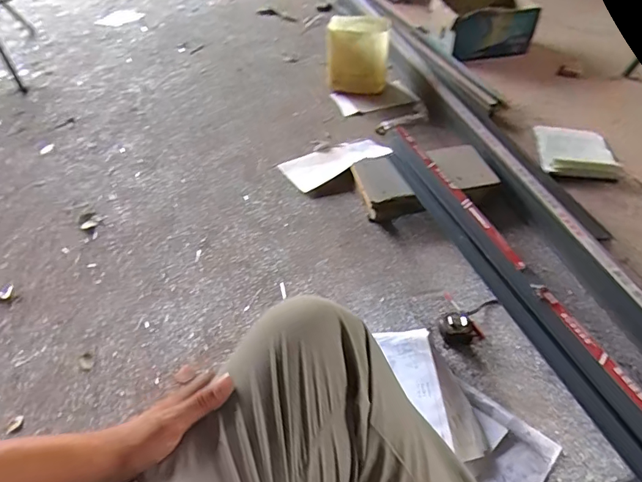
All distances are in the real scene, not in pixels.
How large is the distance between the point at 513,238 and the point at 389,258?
0.320m

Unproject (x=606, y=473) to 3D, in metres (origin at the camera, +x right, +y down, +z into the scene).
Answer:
(0.472, 0.384, 0.770)

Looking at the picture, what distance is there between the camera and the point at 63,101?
177.9 cm

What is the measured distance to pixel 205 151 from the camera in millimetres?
1556

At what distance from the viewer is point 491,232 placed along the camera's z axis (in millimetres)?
1002

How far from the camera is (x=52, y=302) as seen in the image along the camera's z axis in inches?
43.25

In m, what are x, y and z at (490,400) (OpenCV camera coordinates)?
(0.317, 0.299, 0.873)

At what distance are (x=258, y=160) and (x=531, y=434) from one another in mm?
1065

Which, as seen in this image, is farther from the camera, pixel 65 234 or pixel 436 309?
pixel 65 234

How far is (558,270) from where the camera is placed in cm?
109.3

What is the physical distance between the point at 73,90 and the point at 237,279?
53.97 inches

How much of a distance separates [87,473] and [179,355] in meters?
0.587

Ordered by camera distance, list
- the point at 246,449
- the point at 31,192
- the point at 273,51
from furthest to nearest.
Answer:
the point at 273,51 > the point at 31,192 > the point at 246,449

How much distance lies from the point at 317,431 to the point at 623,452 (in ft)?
1.862

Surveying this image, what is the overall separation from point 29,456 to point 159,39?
2431 mm

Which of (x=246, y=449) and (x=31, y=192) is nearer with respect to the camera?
(x=246, y=449)

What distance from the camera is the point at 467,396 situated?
2.826 ft

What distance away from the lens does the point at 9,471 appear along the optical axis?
0.372 metres

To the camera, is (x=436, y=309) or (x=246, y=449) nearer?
(x=246, y=449)

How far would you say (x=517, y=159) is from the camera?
4.252 ft

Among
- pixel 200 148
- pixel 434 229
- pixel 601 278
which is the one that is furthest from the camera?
pixel 200 148

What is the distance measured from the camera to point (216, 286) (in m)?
1.109

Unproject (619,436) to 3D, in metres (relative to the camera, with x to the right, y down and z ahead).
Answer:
(0.463, 0.303, 0.722)
